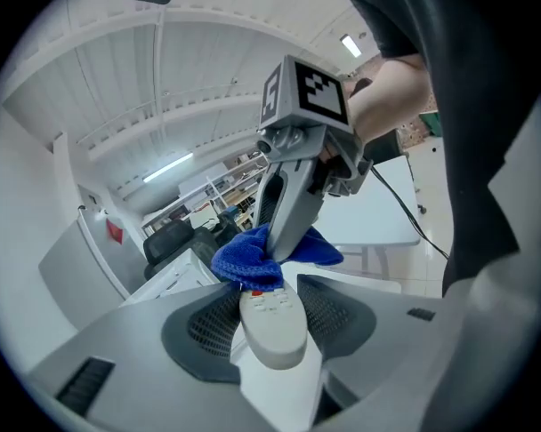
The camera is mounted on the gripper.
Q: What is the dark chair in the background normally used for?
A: It is normally used for sitting on.
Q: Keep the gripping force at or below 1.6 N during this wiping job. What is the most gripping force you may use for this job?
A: The gripping force may be at most 1.6 N.
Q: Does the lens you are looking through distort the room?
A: Yes, the wide fisheye view makes straight lines look curved and leaves the corners dark.
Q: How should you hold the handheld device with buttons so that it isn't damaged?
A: Grip its sides gently but firmly.
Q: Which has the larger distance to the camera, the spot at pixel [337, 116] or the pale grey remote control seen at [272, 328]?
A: The spot at pixel [337, 116]
